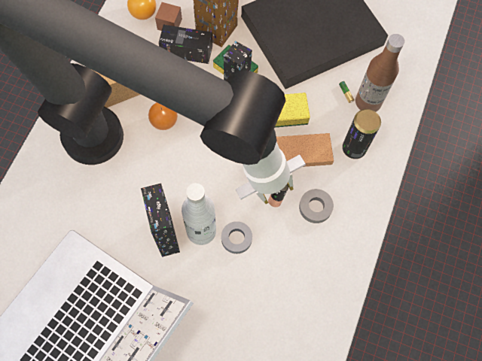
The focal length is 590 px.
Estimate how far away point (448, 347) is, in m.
1.798
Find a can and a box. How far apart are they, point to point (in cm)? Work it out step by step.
Can: pixel (361, 133), depth ≈ 113.2 cm
Box: pixel (312, 34), depth ≈ 130.7 cm
Offset in the image plane ≈ 24.5 cm
Depth offset = 130.7 - 113.2 = 17.5 cm
Distance = √(offset in the image plane² + depth offset²) = √(24.5² + 17.5²) = 30.1 cm
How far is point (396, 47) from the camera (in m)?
1.077
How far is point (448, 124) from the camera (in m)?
2.072
